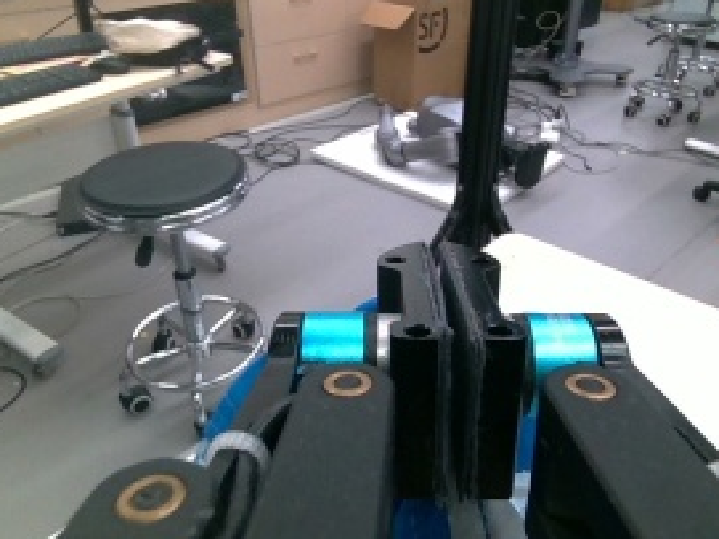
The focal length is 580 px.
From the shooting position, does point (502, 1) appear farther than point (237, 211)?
No

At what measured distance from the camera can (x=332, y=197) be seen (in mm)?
2240

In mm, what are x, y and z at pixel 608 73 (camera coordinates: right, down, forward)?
(1517, -1195, 3428)

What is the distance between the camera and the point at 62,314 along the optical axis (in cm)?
165.2

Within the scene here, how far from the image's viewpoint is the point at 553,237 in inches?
77.46

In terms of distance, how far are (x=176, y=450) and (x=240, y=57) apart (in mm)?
1981

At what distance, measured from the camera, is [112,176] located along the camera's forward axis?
1.073 meters

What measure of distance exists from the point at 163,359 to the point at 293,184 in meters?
1.062

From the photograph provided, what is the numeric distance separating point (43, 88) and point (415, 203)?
4.276 feet

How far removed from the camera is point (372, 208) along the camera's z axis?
84.92 inches

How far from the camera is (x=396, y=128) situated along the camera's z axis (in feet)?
8.158

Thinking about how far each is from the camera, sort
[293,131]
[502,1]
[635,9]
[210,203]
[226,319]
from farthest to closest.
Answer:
1. [635,9]
2. [293,131]
3. [226,319]
4. [502,1]
5. [210,203]

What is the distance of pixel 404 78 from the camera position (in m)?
2.896

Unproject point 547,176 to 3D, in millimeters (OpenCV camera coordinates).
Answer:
(785, -387, 2367)

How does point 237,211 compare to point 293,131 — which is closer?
point 237,211

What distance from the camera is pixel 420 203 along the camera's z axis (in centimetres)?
219.4

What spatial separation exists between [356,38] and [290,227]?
1.506m

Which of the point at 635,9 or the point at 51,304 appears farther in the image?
the point at 635,9

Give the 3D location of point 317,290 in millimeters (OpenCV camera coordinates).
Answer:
(-127, 64, 1743)

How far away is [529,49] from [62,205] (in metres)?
2.995

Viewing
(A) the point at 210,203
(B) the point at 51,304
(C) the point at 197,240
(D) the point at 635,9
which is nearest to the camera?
(A) the point at 210,203

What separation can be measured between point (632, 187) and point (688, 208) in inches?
9.00

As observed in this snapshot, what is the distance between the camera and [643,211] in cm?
211.5
